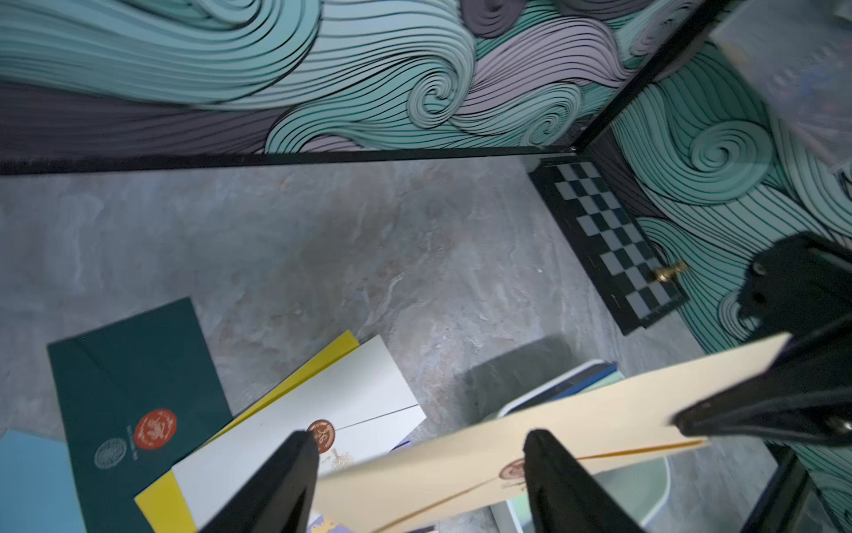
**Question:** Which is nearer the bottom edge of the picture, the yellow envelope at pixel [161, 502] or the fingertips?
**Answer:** The yellow envelope at pixel [161, 502].

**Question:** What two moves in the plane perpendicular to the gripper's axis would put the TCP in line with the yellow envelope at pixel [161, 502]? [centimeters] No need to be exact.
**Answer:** Left by 22 cm / down by 19 cm.

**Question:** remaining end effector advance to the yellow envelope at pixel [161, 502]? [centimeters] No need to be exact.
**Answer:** 8 cm.

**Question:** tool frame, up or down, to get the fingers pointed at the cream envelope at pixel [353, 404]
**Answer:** Down.

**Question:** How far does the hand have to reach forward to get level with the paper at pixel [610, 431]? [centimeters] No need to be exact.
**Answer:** 4 cm.

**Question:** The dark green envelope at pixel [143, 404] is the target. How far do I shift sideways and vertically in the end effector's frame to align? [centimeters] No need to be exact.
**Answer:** Left by 26 cm / down by 14 cm.

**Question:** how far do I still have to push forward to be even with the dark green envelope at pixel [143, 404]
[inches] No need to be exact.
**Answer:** 5 in.

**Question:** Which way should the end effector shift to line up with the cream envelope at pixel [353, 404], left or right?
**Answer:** Left.

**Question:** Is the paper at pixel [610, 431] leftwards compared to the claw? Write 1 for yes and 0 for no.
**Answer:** 0

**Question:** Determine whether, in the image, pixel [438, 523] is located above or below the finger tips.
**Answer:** Below.

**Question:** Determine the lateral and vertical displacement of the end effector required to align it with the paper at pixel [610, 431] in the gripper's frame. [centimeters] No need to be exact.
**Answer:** Right by 10 cm / down by 5 cm.

